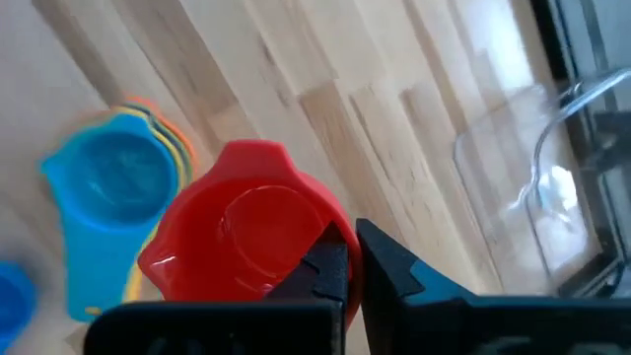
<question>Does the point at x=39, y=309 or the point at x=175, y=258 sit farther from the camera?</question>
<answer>The point at x=39, y=309</answer>
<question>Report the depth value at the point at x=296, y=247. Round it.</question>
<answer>12 cm</answer>
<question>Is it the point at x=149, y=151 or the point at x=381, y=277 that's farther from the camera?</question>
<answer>The point at x=149, y=151</answer>
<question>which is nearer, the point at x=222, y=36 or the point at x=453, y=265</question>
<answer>The point at x=222, y=36</answer>
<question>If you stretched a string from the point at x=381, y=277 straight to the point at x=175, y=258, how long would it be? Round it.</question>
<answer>7 cm</answer>
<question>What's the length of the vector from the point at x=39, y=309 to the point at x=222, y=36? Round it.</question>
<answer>26 cm</answer>
